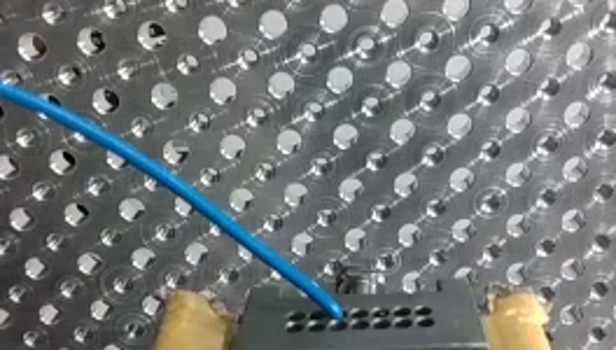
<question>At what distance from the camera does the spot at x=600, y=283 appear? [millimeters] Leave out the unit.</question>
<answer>266</answer>
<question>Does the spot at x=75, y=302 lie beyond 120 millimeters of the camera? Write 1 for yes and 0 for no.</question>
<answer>1</answer>
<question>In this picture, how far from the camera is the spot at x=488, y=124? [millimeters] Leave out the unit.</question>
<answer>245</answer>
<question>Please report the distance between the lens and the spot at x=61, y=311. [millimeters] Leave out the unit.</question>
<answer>273</answer>
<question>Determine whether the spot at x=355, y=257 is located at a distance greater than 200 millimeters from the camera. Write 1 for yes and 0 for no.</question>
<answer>1</answer>
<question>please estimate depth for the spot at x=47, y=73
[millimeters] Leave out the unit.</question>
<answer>243</answer>
